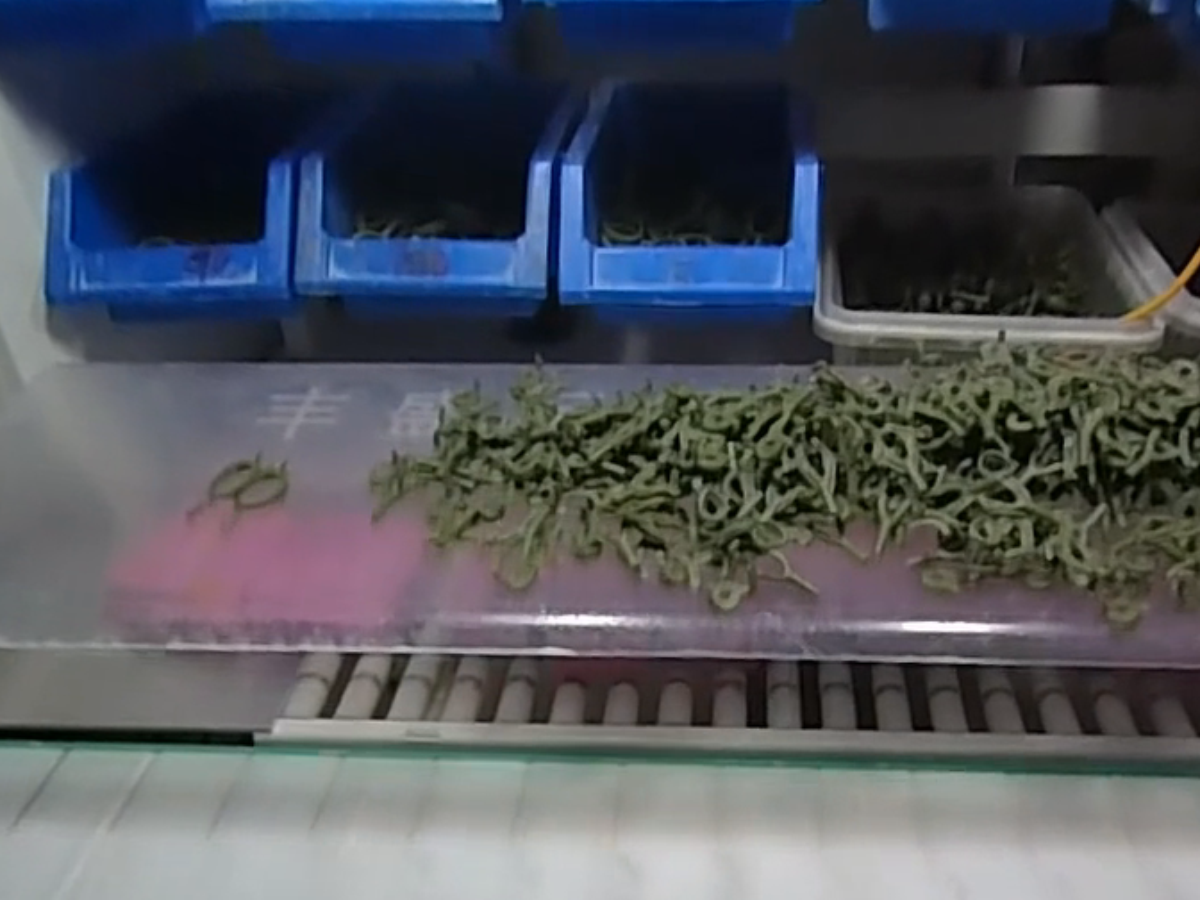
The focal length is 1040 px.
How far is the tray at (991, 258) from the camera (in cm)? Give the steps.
Endpoints: (815, 297), (1152, 290)
Real size ≈ 18.3 cm
Size in pixels = √((1152 - 815)² + (297 - 290)²) = 337 px
Distance from the camera = focal length · real size / size in pixels = 1040 · 18.3 / 337 = 56.5 cm
